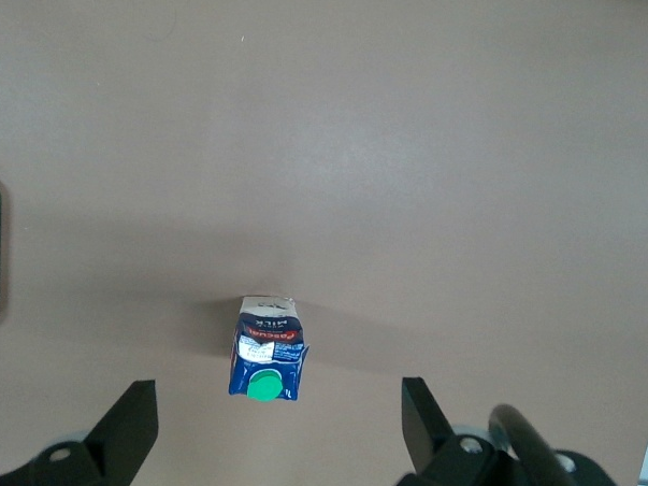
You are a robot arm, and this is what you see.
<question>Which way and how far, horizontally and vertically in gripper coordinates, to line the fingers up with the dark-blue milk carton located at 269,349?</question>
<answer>left by 24 mm / down by 82 mm</answer>
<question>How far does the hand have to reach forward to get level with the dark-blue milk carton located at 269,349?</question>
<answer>236 mm</answer>
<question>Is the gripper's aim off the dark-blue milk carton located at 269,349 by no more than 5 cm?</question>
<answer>no</answer>
